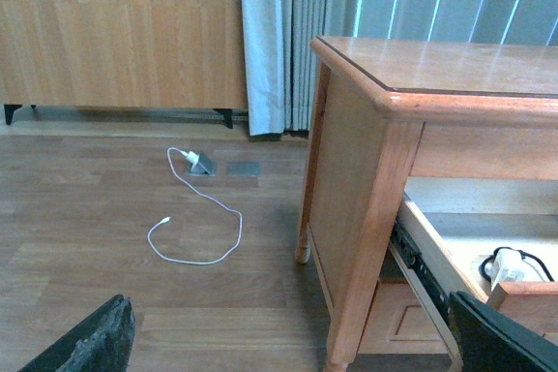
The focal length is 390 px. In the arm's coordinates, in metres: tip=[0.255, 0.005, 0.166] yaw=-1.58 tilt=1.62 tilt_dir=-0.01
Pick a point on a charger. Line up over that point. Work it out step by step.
Charger: pixel (510, 268)
Where the gripper would land: below the picture
Offset right in the picture ≈ 0.270 m
Offset up in the picture ≈ 0.258 m
Picture right, in the arm's axes = (cos(yaw), sin(yaw)) = (cos(-1.58), sin(-1.58)) = (-0.009, -1.000)
Picture up, in the arm's axes = (-sin(yaw), cos(yaw)) = (1.000, -0.009)
Move = offset right × picture right + offset up × picture up = 0.270 × (-0.009, -1.000) + 0.258 × (1.000, -0.009) = (0.256, -0.272) m
New position = tip + move = (0.255, 0.005) + (0.256, -0.272) = (0.511, -0.267) m
Distance to move = √(0.256² + (-0.272)²) = 0.374 m
Lined up before the move (within 0.02 m)? 0.374 ≥ 0.02, so no
